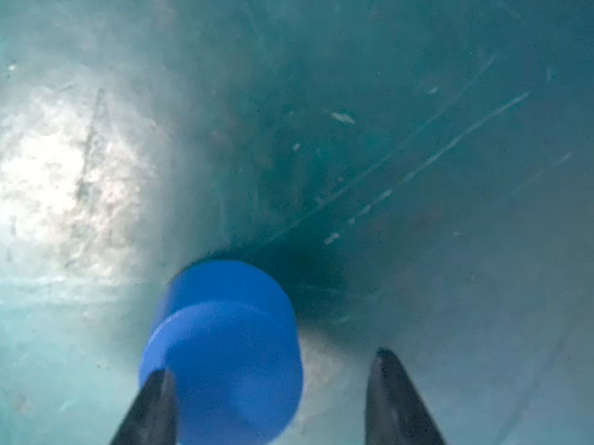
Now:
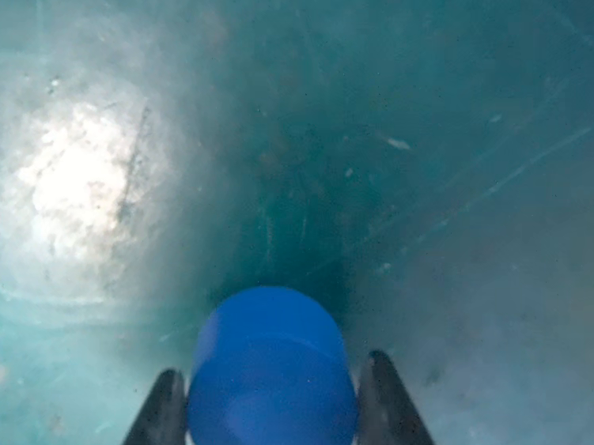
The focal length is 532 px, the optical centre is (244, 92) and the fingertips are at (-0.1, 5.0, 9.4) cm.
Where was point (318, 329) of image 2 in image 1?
[271, 300]
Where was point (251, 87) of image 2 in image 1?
[200, 67]
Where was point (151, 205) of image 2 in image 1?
[108, 184]
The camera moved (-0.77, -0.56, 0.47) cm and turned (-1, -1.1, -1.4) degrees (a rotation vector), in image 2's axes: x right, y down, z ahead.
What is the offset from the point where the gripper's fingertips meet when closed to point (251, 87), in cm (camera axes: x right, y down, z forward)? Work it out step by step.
Same point in image 1: (200, 67)
Lens distortion: small
With the camera's turn undone = (200, 67) rotated by (1, 1.1, 1.4) degrees = (211, 57)
Parallax in x = 211 - 251 = -40 px
Pixels from centre = 211 - 244 = -33 px
Depth = (focal length * move right - pixels from centre * move ahead) / parallax = (532 * (-0.77) - (-33) * 0.47) / (-40) = (-409.64 - (-15.51)) / (-40) = -394.13 / (-40) = 9.9 cm
Right of the camera = (x - centre x) * depth / focal length = (251 - 244) * 9.9 / 532 = 0.1 cm
Down from the camera = (y - centre y) * depth / focal length = (87 - 92) * 9.9 / 532 = -0.1 cm
From the fingertips = (right, down, depth) - fingertips = (0.1, -0.1, 9.9) - (-0.1, 5.0, 9.4) = (0.2, -5.1, 0.5) cm
Would the fingertips close on that exact spot? no
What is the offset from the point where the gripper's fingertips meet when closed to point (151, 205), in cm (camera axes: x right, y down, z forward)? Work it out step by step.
Same point in image 1: (108, 184)
Lens distortion: small
With the camera's turn undone = (108, 184) rotated by (1, 1.1, 1.4) degrees = (117, 171)
Parallax in x = 117 - 151 = -34 px
Pixels from centre = 117 - 244 = -127 px
Depth = (focal length * move right - pixels from centre * move ahead) / parallax = (532 * (-0.77) - (-127) * 0.47) / (-34) = (-409.64 - (-59.69)) / (-34) = -349.95 / (-34) = 10.3 cm
Right of the camera = (x - centre x) * depth / focal length = (151 - 244) * 10.3 / 532 = -1.8 cm
Down from the camera = (y - centre y) * depth / focal length = (205 - 92) * 10.3 / 532 = 2.2 cm
From the fingertips = (right, down, depth) - fingertips = (-1.8, 2.2, 10.3) - (-0.1, 5.0, 9.4) = (-1.7, -2.8, 0.9) cm
Would the fingertips close on that exact spot? no
